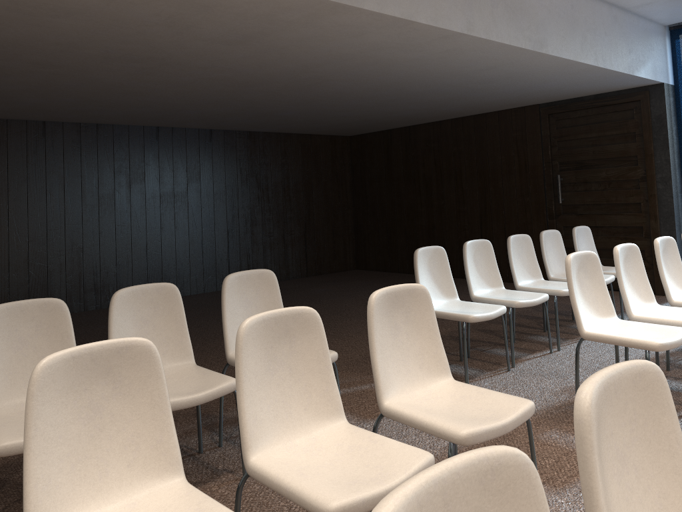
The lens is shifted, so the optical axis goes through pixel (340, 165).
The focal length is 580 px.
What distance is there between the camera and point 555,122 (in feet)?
25.6

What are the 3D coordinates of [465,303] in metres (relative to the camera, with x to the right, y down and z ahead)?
(0.93, 1.02, 4.35)

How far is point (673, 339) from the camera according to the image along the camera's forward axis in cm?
308

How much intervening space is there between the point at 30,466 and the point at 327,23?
9.96 feet

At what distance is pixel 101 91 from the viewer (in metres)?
5.78

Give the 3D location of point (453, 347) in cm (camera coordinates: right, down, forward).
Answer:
(95, 153, 492)

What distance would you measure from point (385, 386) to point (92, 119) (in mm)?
6296

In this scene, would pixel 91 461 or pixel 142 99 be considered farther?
pixel 142 99

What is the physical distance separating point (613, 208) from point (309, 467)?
647 centimetres

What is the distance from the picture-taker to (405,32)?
165 inches

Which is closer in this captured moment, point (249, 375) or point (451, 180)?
point (249, 375)

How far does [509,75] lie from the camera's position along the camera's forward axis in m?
5.94

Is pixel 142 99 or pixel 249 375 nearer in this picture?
pixel 249 375

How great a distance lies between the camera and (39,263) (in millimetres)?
7265

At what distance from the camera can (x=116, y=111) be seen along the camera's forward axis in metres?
6.98

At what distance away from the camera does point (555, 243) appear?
18.6ft

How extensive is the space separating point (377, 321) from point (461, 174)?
675 cm

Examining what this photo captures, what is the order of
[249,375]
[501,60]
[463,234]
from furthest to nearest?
1. [463,234]
2. [501,60]
3. [249,375]

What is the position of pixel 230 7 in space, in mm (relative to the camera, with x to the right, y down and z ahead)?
(-666, -948, 3504)

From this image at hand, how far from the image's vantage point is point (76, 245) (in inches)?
298

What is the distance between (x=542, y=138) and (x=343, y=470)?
22.4 feet

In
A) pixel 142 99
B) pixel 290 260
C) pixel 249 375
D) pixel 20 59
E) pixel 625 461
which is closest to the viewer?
pixel 625 461

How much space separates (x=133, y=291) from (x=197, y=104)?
4.11m
